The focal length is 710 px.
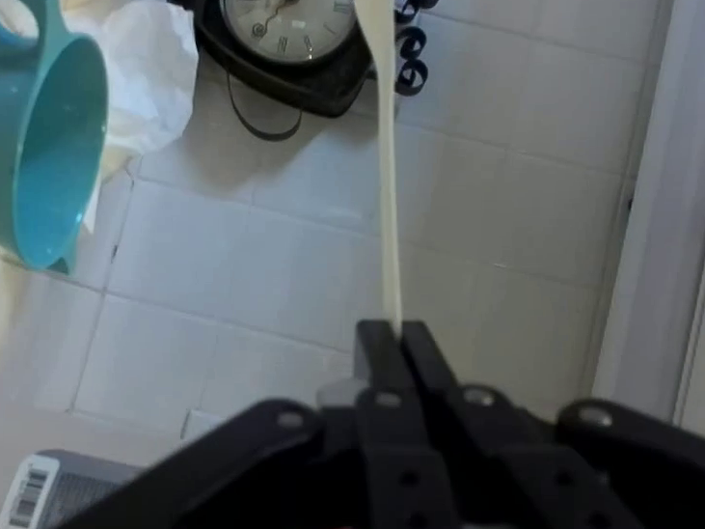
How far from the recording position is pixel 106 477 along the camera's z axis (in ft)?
1.03

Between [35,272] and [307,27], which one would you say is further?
[307,27]

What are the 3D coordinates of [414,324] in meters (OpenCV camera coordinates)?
(0.014, 0.014, 0.167)

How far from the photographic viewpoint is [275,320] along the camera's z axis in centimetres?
67.8

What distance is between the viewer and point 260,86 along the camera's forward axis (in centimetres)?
67.2

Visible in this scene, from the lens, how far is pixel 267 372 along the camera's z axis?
0.67m

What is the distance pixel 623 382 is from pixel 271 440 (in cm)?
55.4

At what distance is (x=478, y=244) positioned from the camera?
703 mm

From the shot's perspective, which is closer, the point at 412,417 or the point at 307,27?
the point at 412,417

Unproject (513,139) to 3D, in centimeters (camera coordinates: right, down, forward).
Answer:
(15.3, -12.1, 71.2)

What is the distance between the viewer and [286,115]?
688mm

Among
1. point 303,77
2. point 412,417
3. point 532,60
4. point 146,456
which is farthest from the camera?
point 532,60

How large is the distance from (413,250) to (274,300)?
0.14 m

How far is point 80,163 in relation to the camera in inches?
13.04

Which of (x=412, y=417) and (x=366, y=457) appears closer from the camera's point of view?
(x=366, y=457)

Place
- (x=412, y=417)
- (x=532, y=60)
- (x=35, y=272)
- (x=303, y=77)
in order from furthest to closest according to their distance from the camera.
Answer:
(x=532, y=60), (x=303, y=77), (x=35, y=272), (x=412, y=417)

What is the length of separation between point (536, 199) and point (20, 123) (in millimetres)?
562

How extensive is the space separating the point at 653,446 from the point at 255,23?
61.1 centimetres

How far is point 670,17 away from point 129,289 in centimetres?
58.6

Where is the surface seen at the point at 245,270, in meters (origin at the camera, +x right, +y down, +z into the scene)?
(-0.104, 0.006, 0.677)

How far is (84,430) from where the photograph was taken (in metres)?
0.34

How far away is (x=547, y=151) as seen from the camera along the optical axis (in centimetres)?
71.4

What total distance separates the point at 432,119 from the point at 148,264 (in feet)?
1.01
